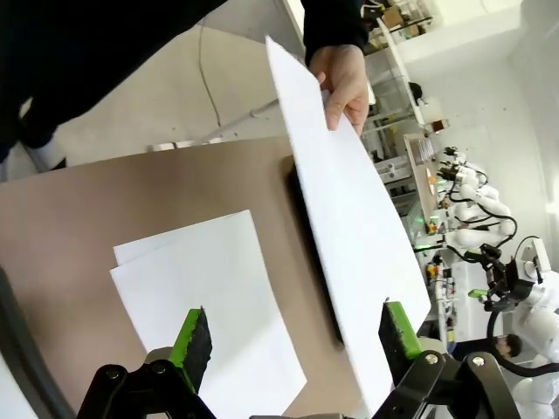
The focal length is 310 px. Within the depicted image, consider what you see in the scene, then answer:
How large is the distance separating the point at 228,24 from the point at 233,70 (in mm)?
430

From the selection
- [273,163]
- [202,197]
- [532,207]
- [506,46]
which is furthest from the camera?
[532,207]

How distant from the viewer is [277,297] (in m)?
0.465

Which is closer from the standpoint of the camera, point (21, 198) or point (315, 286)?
point (21, 198)

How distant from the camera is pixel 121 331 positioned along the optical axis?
0.259 meters

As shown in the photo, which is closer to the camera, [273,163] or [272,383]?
[272,383]

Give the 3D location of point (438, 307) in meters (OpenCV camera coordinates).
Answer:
(1.220, 0.655, 2.208)

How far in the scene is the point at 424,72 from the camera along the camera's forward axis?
350.7 cm

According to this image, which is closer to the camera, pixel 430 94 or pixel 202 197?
pixel 202 197

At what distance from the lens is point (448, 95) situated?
3.732 m

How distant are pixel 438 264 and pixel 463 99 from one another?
2.762 metres

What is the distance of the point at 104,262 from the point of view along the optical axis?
0.261m

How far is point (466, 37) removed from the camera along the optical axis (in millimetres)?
2682

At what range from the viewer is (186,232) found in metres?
0.352

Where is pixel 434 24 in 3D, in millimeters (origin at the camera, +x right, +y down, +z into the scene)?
(1915, -2526, 3106)

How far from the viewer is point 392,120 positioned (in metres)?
3.807

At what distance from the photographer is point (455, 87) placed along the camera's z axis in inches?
143.63

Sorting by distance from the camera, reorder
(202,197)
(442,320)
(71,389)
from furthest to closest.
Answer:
(442,320)
(202,197)
(71,389)

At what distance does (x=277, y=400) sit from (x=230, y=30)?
92.20 inches

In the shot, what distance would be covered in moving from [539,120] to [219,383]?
450.3 centimetres

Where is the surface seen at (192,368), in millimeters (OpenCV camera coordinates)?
(-33, 53, 104)

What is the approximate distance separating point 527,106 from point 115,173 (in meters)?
4.769

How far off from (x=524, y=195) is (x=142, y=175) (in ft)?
15.493
